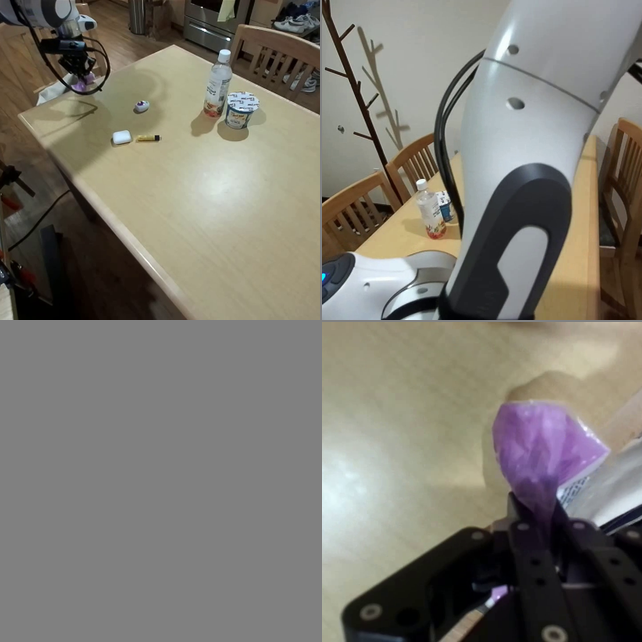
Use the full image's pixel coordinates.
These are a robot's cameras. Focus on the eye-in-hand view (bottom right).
(1) will need to grip the purple package seen at (533, 439), how wide is it
Measure in mm. Roughly is fine. Digits only.
Solution: 47
